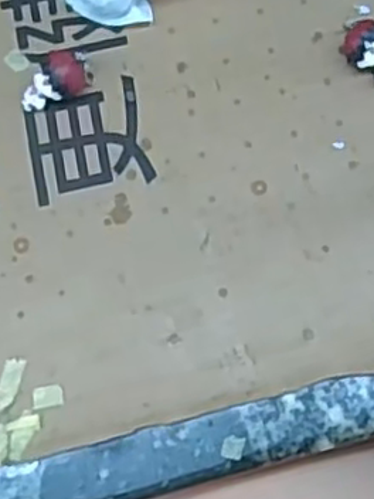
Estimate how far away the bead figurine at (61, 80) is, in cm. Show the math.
Opposite edges: (21, 101), (91, 74)
True size ≈ 3.1 cm
Size in pixels = sqrt((91 - 21)^2 + (101 - 74)^2) = 75 px
Focal length ≈ 860 px
Depth = focal length * true size / size in pixels = 860 * 3.1 / 75 = 35.5 cm
